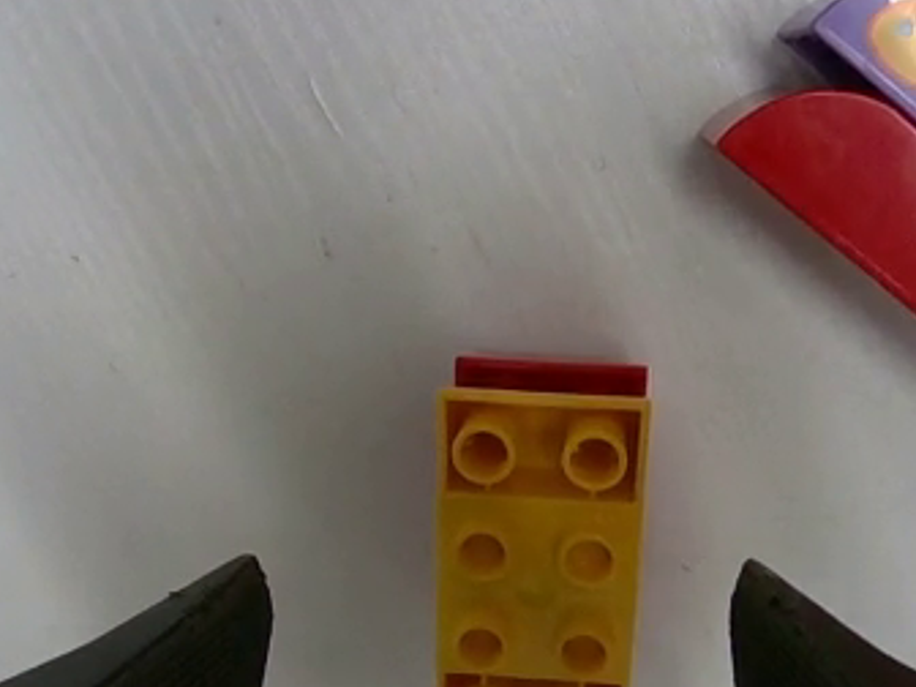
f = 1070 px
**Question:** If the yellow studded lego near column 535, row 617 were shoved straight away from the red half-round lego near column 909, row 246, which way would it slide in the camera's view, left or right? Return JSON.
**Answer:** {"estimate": "left"}

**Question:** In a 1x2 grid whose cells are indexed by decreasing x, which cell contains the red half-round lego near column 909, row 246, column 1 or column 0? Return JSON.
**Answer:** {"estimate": "column 0"}

